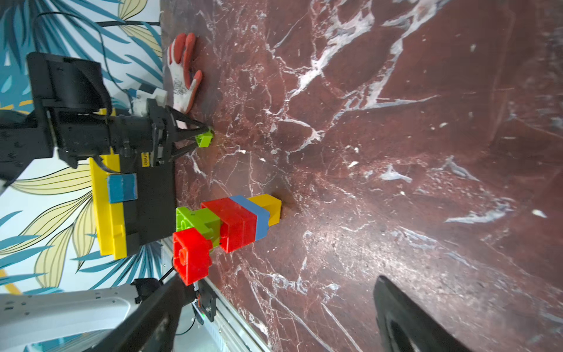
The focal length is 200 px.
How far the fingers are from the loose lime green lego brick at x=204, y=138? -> 36.5 centimeters.
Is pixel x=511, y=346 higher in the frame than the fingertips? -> No.
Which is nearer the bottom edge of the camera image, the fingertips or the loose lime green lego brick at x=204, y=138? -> The fingertips.
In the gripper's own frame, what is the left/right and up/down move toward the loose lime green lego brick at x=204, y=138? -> 15.3 centimeters to the left, 3.6 centimeters down.
